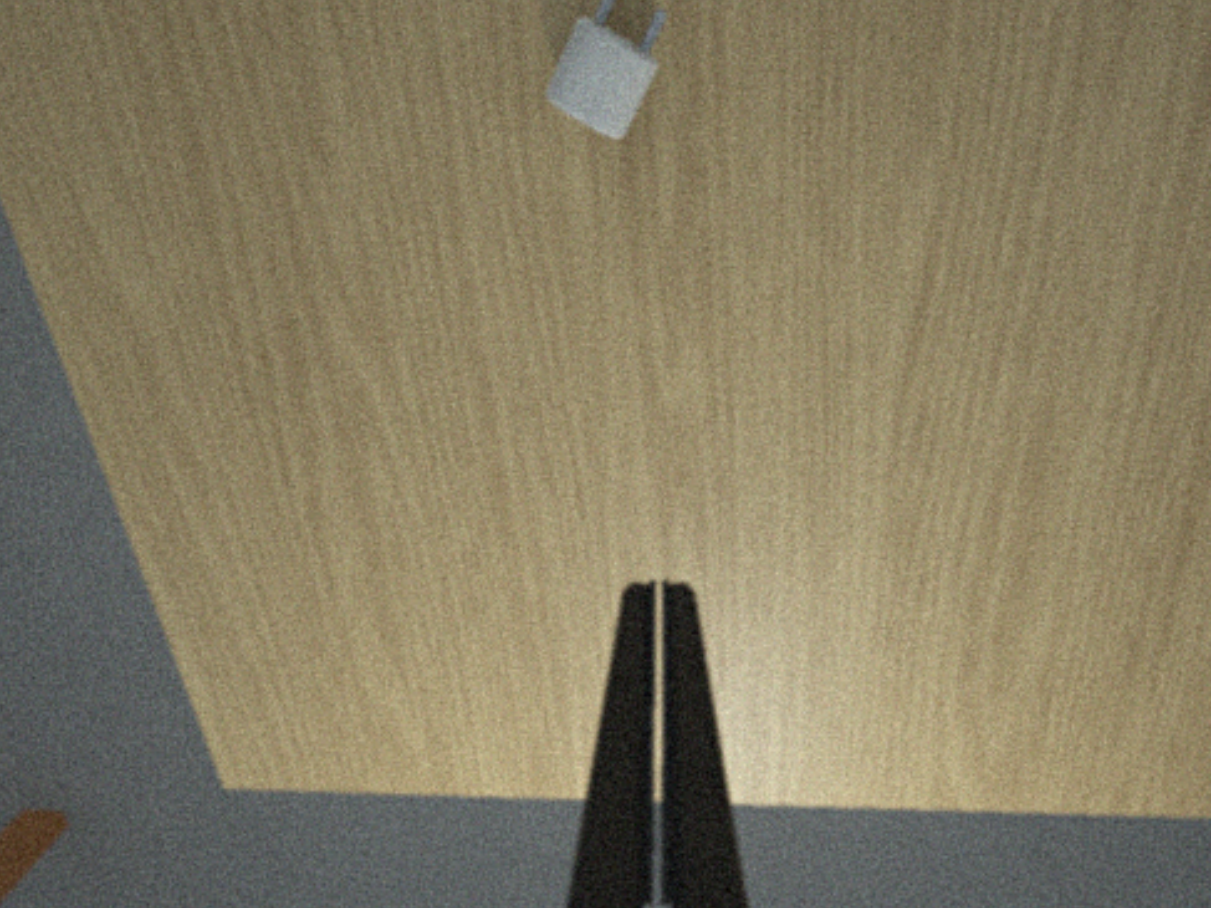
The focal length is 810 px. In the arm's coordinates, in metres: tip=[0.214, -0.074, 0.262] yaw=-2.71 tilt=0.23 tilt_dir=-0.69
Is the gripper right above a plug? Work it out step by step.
Plug: pixel (605, 70)
Spot straight below the gripper: (716, 256)
Offset right in the image ≈ -0.041 m
Offset up in the image ≈ 0.071 m
Image right, in the arm's axes = (cos(yaw), sin(yaw)) = (cos(-2.71), sin(-2.71)) = (-0.908, -0.418)
Image up, in the arm's axes = (-sin(yaw), cos(yaw)) = (0.418, -0.908)
Move = offset right × image right + offset up × image up = -0.041 × (-0.908, -0.418) + 0.071 × (0.418, -0.908) = (0.067, -0.047) m
New position = tip + move = (0.214, -0.074) + (0.067, -0.047) = (0.281, -0.121) m
Distance to move = √(0.067² + (-0.047)²) = 0.082 m
Lined up (within 0.02 m)? 0.082 ≥ 0.02, so no
